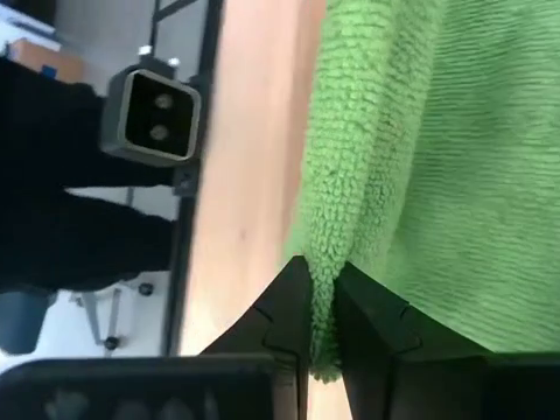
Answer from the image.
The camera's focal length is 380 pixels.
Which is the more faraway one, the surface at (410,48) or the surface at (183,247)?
The surface at (183,247)

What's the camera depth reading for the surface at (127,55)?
213.5cm

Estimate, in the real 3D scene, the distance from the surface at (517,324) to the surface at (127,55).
238.9cm

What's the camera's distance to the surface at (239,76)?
21.7cm

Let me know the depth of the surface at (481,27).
14.0cm

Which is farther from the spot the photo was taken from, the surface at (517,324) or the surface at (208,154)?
The surface at (208,154)

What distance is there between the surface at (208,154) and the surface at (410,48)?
13.2cm

